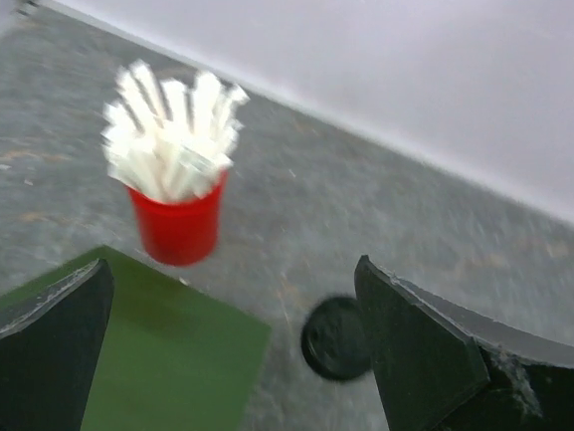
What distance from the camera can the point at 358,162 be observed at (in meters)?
0.695

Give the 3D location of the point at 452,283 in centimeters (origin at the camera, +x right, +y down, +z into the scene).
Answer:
(22.4, 9.3, 61.7)

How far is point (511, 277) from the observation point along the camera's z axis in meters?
0.641

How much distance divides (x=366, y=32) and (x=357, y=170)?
0.651ft

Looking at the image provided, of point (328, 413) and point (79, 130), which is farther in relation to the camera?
point (79, 130)

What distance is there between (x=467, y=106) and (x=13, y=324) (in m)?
0.662

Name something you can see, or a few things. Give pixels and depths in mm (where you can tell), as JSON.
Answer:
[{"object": "flat black lid", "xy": [335, 337], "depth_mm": 495}, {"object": "bag", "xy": [146, 369]}]

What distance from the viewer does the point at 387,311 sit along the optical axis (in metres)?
0.122

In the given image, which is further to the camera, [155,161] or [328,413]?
[328,413]

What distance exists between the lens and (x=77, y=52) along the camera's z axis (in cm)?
71.0

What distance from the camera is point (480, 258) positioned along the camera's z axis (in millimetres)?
646

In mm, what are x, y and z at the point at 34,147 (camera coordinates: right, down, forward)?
(-375, -101, 599)

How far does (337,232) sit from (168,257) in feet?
0.790

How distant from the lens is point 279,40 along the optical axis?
0.669 meters

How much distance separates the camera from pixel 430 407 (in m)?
0.096

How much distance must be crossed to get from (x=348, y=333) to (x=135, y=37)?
2.043 ft

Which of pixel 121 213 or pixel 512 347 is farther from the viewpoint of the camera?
pixel 121 213

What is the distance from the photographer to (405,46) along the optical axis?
60.8 centimetres
